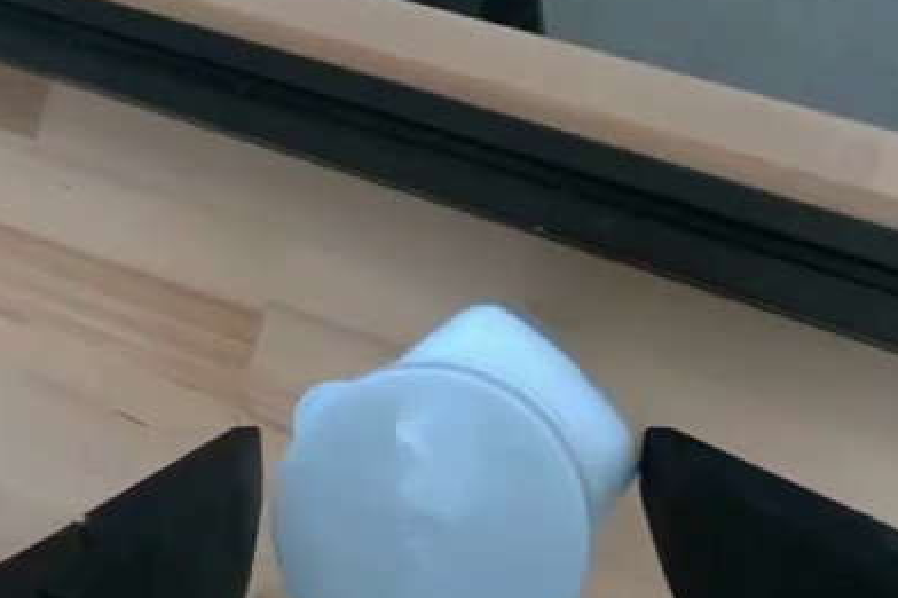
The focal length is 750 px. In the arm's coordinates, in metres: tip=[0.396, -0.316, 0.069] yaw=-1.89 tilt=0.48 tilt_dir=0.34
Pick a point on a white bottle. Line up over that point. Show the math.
White bottle: at (459, 463)
Spot straight below the gripper: (463, 452)
Error right in the picture: about 0.003 m
Error up in the picture: about 0.001 m
Picture right, in the arm's axes = (cos(yaw), sin(yaw)) = (cos(-1.89), sin(-1.89)) = (-0.314, -0.949)
Picture up, in the arm's axes = (-sin(yaw), cos(yaw)) = (0.949, -0.314)
Move = error right * picture right + error up * picture up = 0.003 * (-0.314, -0.949) + 0.001 * (0.949, -0.314) = (0.000, -0.003) m
Goal = tip + move = (0.396, -0.316) + (0.000, -0.003) = (0.396, -0.319) m
Distance to move = sqrt(0.000^2 + (-0.003)^2) = 0.003 m
Lined up before the move (within 0.02 m)? 0.003 < 0.02, so yes
